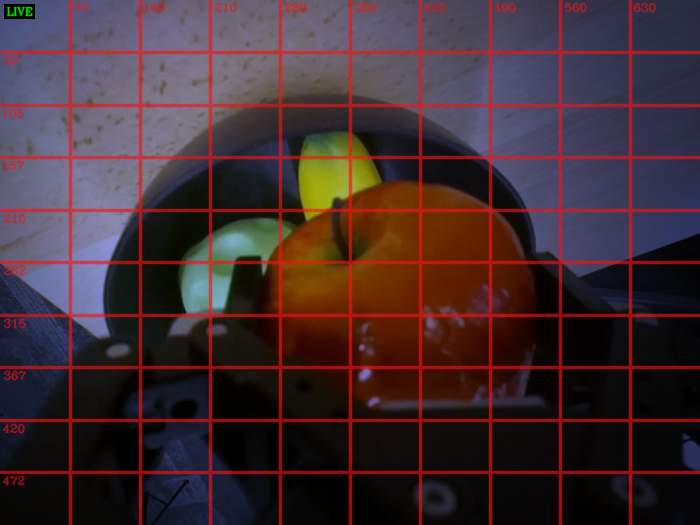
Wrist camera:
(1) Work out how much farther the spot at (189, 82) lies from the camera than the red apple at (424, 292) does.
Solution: ~0.076 m.
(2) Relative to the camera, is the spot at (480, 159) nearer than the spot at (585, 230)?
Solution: Yes.
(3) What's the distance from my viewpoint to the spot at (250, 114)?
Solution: ~0.183 m.
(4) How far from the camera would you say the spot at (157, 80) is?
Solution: ~0.200 m.
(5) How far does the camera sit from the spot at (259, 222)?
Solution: ~0.239 m.
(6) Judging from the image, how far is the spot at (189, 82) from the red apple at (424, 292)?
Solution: ~0.134 m.
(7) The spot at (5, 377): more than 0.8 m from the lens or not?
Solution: Yes.
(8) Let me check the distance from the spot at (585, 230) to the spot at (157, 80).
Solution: ~0.234 m.
